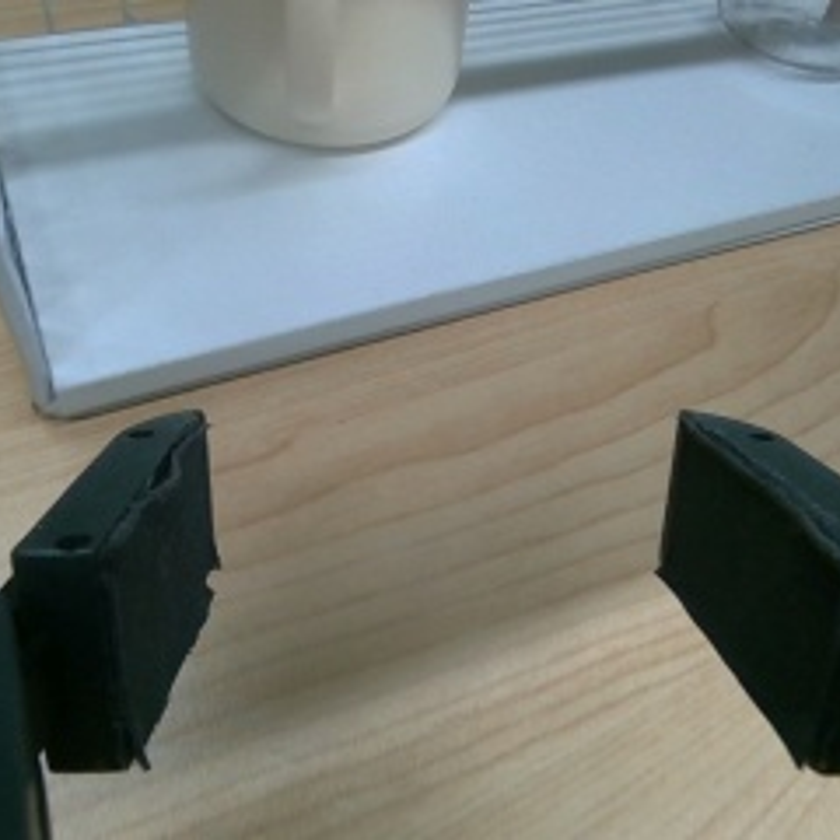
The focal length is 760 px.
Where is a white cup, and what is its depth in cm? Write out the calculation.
Location: (323, 71)
Opposite edges: (197, 73), (456, 73)
Apparent span = 456 − 197 = 259 px
Actual span ≈ 7.7 cm
Distance = focal length × actual span / apparent span = 760 × 7.7 / 259 = 22.6 cm
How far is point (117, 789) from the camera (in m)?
0.137
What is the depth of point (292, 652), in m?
0.155
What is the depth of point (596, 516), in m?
0.181
